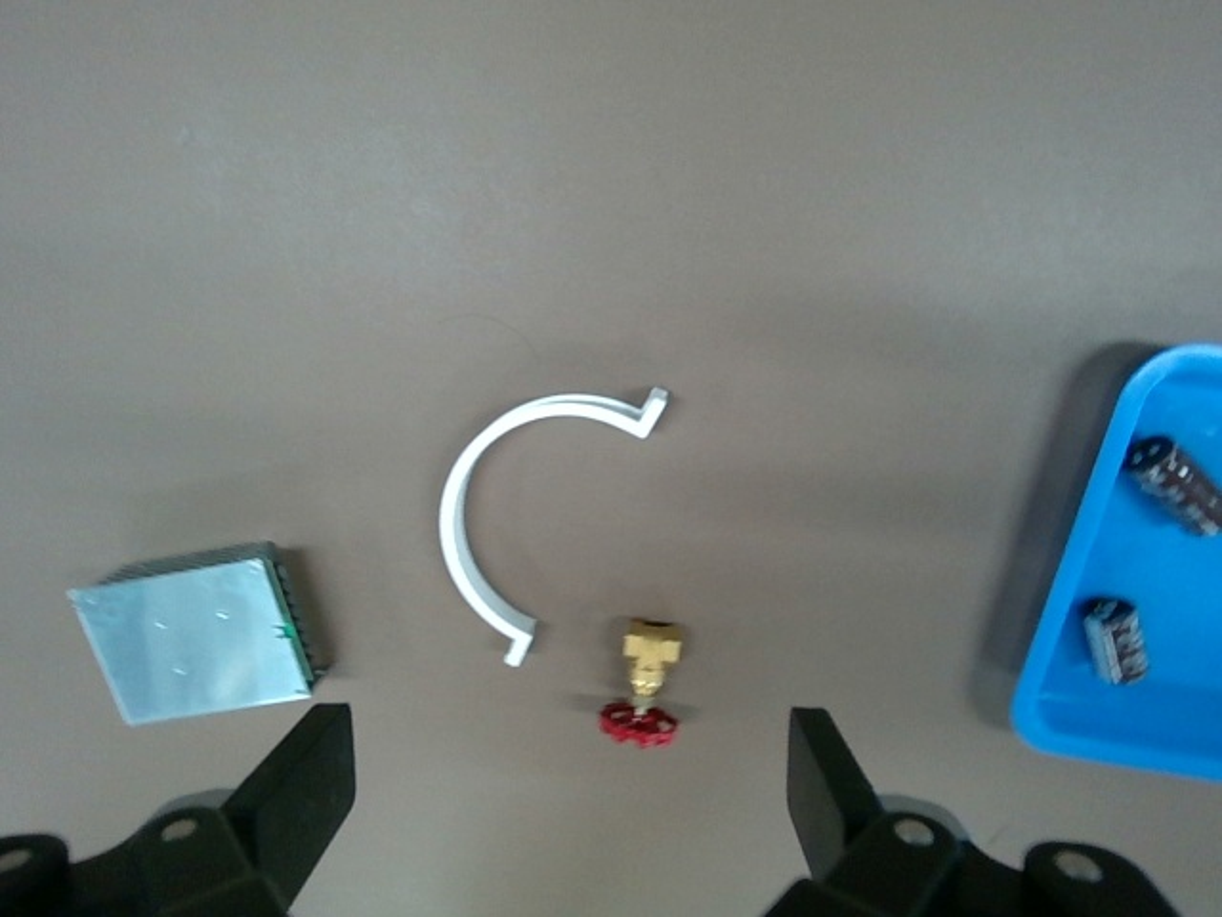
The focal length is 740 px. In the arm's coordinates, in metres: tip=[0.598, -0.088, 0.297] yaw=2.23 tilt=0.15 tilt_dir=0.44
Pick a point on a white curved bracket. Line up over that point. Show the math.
White curved bracket: pixel (600, 409)
Going straight down, the gripper lands at: (617, 451)
Offset right in the image ~ -0.008 m
Offset up in the image ~ 0.030 m
Image right, in the arm's axes = (cos(yaw), sin(yaw)) = (cos(2.23), sin(2.23)) = (-0.612, 0.790)
Image up, in the arm's axes = (-sin(yaw), cos(yaw)) = (-0.790, -0.612)
Move = offset right * image right + offset up * image up = -0.008 * (-0.612, 0.790) + 0.030 * (-0.790, -0.612) = (-0.019, -0.025) m
Target = tip + move = (0.598, -0.088) + (-0.019, -0.025) = (0.579, -0.113) m
Distance to move = sqrt((-0.019)**2 + (-0.025)**2) = 0.031 m
Lined up already (within 0.02 m)? 0.031 >= 0.02, so no
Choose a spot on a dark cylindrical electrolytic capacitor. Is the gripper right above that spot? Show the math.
Dark cylindrical electrolytic capacitor: pixel (1159, 467)
Going straight down, the gripper lands at: (617, 451)
Offset right in the image ~ 0.309 m
Offset up in the image ~ -0.004 m
Image right, in the arm's axes = (cos(yaw), sin(yaw)) = (cos(2.23), sin(2.23)) = (-0.612, 0.790)
Image up, in the arm's axes = (-sin(yaw), cos(yaw)) = (-0.790, -0.612)
Move = offset right * image right + offset up * image up = 0.309 * (-0.612, 0.790) + (-0.004) * (-0.790, -0.612) = (-0.186, 0.247) m
Target = tip + move = (0.598, -0.088) + (-0.186, 0.247) = (0.412, 0.159) m
Distance to move = sqrt((-0.186)**2 + 0.247**2) = 0.309 m
Lined up (within 0.02 m)? 0.309 >= 0.02, so no
